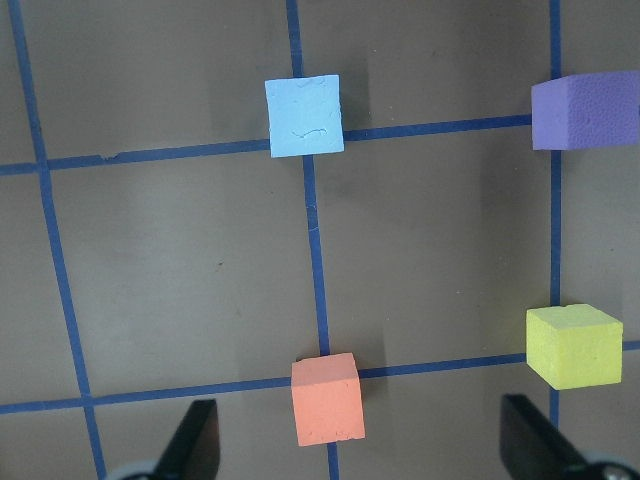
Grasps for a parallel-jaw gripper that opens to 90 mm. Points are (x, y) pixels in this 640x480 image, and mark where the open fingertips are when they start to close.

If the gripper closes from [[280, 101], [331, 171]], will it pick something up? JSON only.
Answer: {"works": false, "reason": "finger_hits_object"}

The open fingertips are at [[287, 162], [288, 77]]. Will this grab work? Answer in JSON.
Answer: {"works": true}

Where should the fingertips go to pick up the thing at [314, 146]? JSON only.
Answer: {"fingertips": [[259, 122], [350, 116]]}

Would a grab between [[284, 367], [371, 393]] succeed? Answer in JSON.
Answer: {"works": true}

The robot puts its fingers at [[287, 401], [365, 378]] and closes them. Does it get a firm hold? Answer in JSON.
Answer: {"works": true}

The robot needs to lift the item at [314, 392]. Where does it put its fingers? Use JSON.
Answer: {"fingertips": [[284, 401], [369, 390]]}

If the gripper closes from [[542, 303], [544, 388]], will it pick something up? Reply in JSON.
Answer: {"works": true}

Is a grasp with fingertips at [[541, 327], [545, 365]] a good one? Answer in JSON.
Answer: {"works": false, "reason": "too_narrow"}

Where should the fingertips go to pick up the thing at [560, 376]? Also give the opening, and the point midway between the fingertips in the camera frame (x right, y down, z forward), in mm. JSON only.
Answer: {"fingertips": [[544, 384], [553, 305]], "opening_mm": 81, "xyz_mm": [218, 102, 446]}

